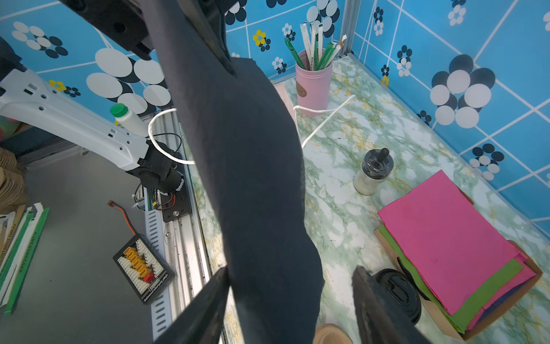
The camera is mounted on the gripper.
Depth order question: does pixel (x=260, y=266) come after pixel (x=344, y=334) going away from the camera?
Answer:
No.
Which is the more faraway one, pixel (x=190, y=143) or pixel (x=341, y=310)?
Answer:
Pixel (x=341, y=310).
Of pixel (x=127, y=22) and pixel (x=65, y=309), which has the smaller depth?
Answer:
Pixel (x=127, y=22).
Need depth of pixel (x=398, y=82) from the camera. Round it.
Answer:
67 cm.
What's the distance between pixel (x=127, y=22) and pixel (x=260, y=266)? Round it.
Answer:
17 cm.
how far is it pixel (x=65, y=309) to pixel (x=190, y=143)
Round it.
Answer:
64 cm.
